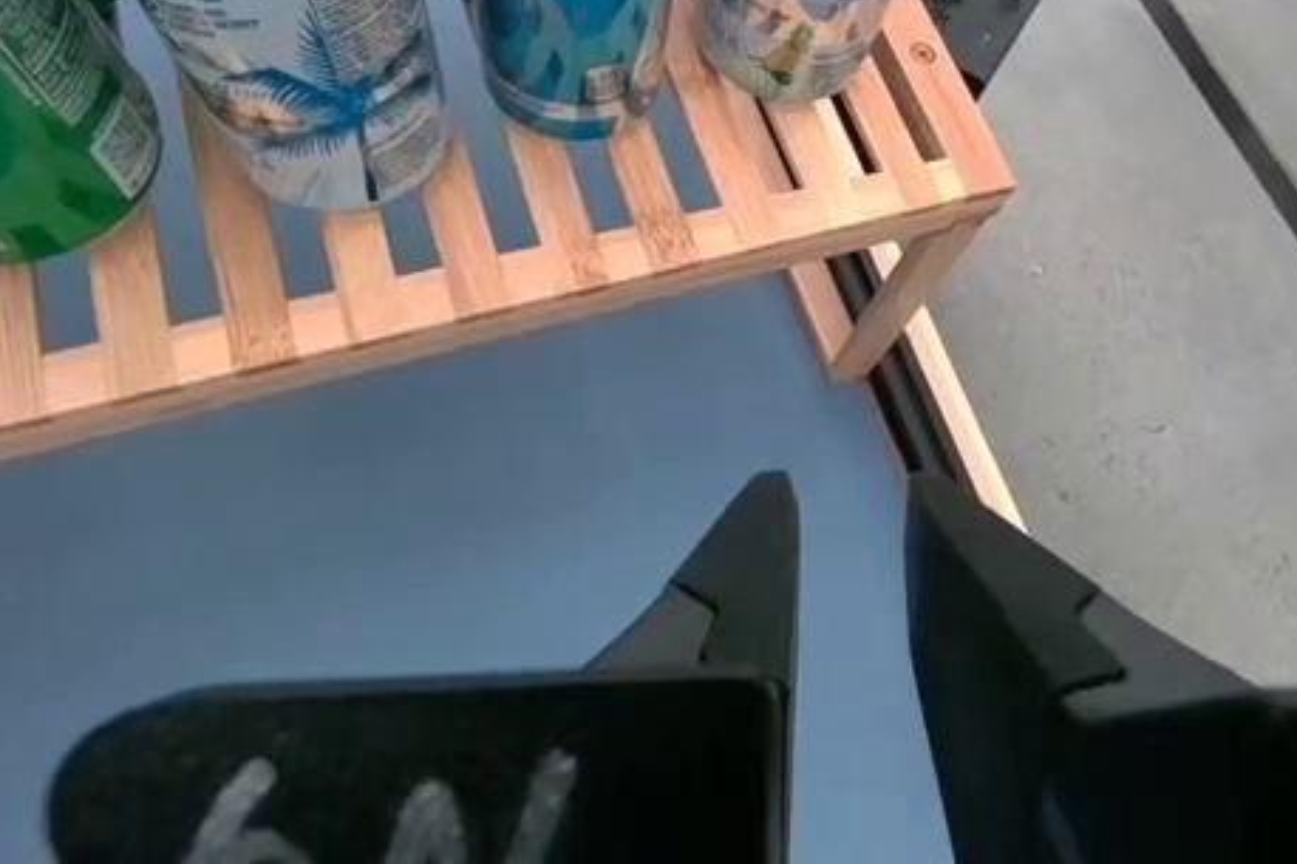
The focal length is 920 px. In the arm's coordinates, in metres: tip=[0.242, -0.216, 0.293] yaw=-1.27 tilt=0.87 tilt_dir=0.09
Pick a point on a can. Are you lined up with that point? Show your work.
Can: at (12, 126)
Spot straight below the gripper: (636, 737)
Gap right in the image: about -0.155 m
Gap up in the image: about 0.092 m
Image right, in the arm's axes = (cos(yaw), sin(yaw)) = (cos(-1.27), sin(-1.27)) = (0.296, -0.955)
Image up, in the arm's axes = (-sin(yaw), cos(yaw)) = (0.955, 0.296)
Move = gap right * image right + gap up * image up = -0.155 * (0.296, -0.955) + 0.092 * (0.955, 0.296) = (0.042, 0.175) m
Goal = tip + move = (0.242, -0.216) + (0.042, 0.175) = (0.284, -0.041) m
Distance to move = sqrt(0.042^2 + 0.175^2) = 0.180 m
Lined up (within 0.02 m)? 0.180 >= 0.02, so no
